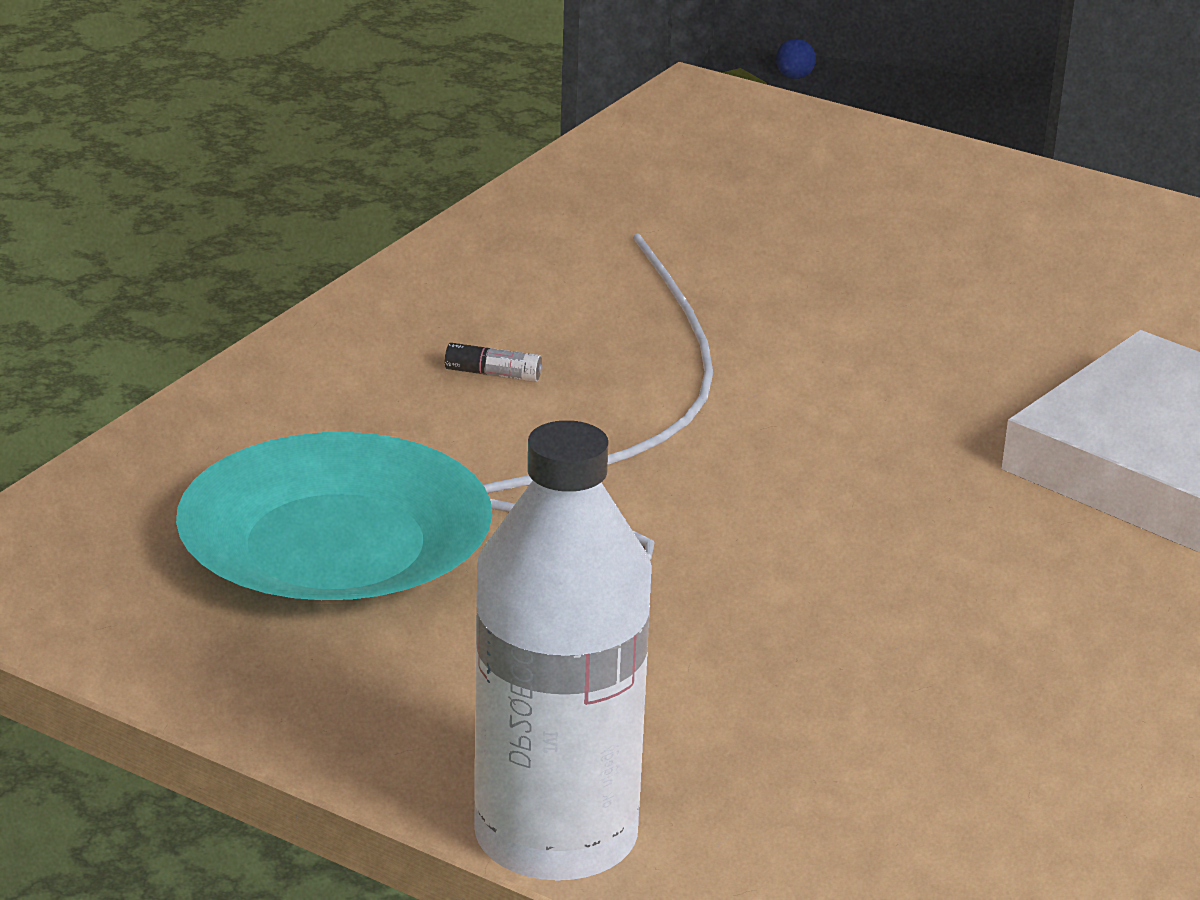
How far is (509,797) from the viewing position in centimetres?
102.4

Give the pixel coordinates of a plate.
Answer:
(334, 516)

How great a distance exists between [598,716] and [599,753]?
0.71 inches

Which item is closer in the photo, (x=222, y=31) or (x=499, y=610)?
(x=499, y=610)

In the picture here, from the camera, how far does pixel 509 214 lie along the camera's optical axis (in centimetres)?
155.6

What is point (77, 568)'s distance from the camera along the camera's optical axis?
3.994 ft

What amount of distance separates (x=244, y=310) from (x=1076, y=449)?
227.8 cm

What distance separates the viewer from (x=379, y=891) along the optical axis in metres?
2.460

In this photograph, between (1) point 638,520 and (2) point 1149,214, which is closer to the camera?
(1) point 638,520

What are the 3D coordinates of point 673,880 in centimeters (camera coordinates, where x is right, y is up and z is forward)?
(2.9, -17.1, 104.1)

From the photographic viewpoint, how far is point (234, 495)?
4.113 ft

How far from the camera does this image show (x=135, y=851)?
2.498m

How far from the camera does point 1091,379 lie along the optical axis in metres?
1.342

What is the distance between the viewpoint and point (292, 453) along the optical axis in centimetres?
128.1

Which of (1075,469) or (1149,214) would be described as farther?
(1149,214)

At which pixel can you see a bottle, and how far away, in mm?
(561,668), 985 mm

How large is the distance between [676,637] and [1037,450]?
0.762 ft

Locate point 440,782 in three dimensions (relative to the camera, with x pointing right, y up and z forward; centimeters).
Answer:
(-6.6, -13.9, 109.0)

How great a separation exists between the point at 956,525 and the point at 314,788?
36.4 cm
